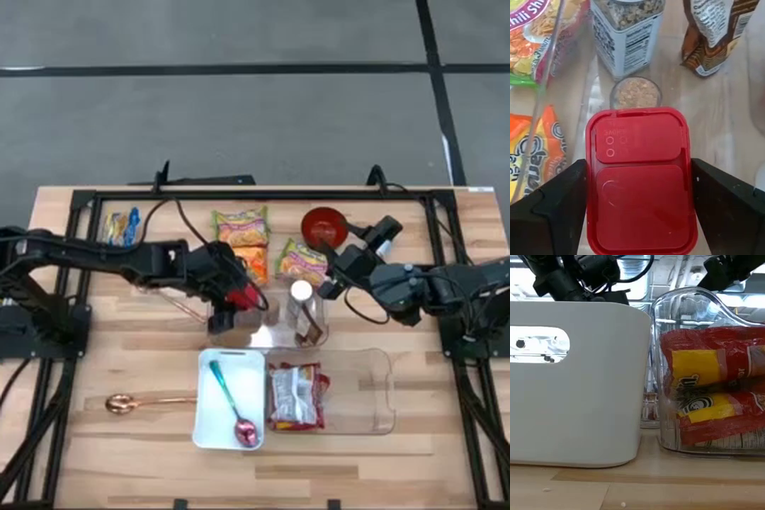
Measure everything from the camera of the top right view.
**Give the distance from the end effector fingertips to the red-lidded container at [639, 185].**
13 mm

